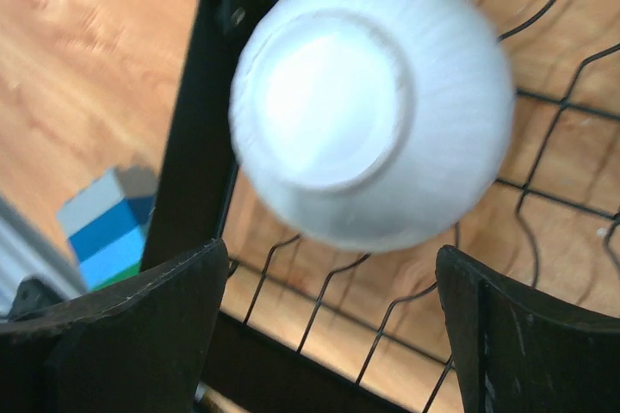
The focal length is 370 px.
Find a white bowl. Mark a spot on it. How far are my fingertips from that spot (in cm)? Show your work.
Where the fingertips would meet: pixel (330, 249), depth ≈ 14.9 cm
White bowl: pixel (372, 102), depth ≈ 10.7 cm
Ahead = object depth - fingertip depth = 10.7 - 14.9 = -4.2 cm
Right of the fingertips ≈ 1.4 cm
Down from the fingertips ≈ -4.7 cm
Straight-line distance = √(ahead² + right² + down²) = √((-4.2)² + 1.4² + (-4.7)²) = 6.5 cm
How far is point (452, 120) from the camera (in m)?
0.114
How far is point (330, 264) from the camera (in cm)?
21.7
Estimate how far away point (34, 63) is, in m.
0.282
